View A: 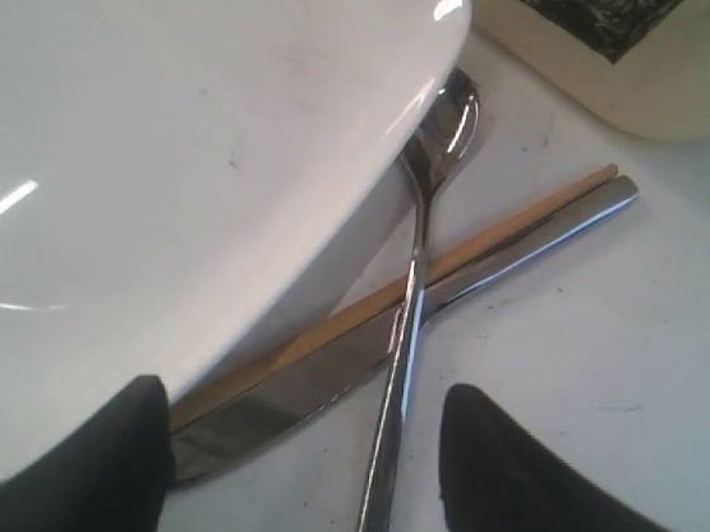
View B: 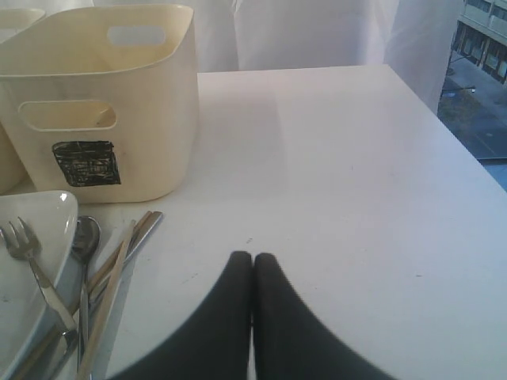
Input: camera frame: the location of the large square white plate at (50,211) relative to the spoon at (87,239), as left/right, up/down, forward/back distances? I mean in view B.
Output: 37 millimetres left / 23 millimetres up / 10 millimetres forward.
